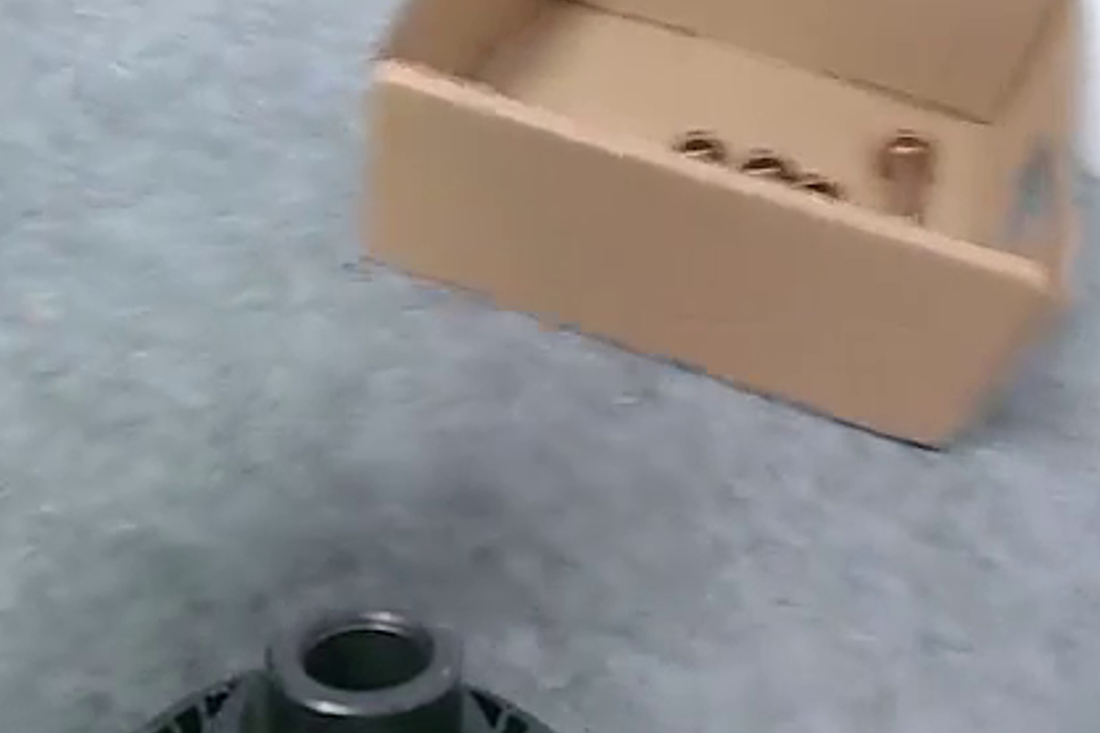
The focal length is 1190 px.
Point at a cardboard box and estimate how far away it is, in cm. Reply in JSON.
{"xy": [618, 11], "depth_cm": 47.3}
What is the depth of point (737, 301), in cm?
33.4
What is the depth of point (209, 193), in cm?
38.7
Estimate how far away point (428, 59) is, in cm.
38.1
